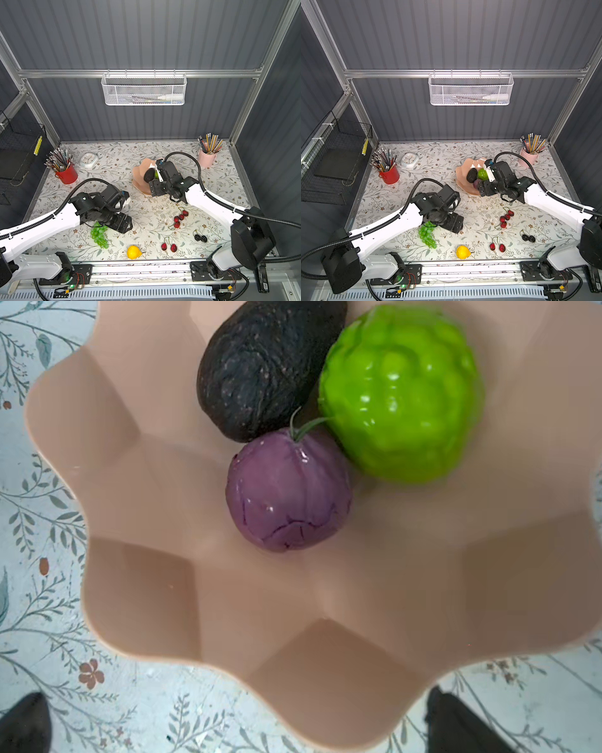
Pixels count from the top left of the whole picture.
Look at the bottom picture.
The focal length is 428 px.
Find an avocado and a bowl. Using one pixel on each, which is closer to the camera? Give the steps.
Avocado: pixel (270, 356), depth ≈ 19.4 cm
Bowl: pixel (155, 471), depth ≈ 22.0 cm
Depths: 19.4 < 22.0
Closer to the camera: avocado
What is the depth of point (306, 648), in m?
0.183
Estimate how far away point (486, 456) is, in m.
0.201
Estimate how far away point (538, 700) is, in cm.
20.0
